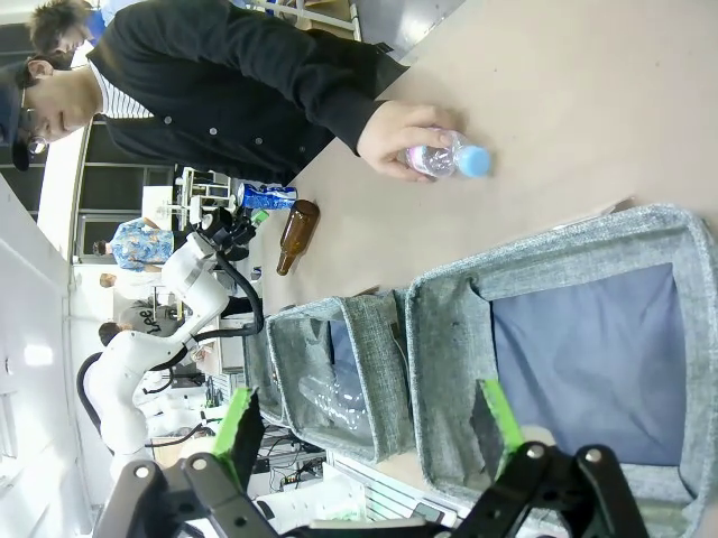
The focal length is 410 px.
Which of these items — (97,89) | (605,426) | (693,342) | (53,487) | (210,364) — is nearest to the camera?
(693,342)

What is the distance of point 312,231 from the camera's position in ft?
2.696

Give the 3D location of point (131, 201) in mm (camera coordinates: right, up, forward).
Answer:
(-3369, 1102, 5259)

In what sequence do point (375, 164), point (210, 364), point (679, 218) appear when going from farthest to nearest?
1. point (210, 364)
2. point (375, 164)
3. point (679, 218)

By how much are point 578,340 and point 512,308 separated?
8.1 centimetres

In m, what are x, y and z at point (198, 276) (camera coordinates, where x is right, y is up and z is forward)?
(-0.390, -0.002, 0.923)

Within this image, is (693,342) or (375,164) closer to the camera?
(693,342)

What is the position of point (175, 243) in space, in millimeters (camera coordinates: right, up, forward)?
(-2034, 352, 4147)

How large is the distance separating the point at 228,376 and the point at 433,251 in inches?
83.10

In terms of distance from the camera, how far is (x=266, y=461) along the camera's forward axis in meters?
2.279

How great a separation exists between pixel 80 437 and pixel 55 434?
2.921 ft

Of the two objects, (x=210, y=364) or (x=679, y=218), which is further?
(x=210, y=364)

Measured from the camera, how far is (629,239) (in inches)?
10.33

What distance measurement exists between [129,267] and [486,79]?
4.310 meters

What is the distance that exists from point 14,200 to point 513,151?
14.967ft

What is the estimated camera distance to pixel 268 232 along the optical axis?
1.081 m

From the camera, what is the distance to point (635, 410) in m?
0.260

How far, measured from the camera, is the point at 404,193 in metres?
0.550

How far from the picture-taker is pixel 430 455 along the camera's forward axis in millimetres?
380

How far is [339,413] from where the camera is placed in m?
0.692

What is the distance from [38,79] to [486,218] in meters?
0.778

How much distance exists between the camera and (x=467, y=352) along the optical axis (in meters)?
0.423

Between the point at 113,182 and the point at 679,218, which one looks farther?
the point at 113,182
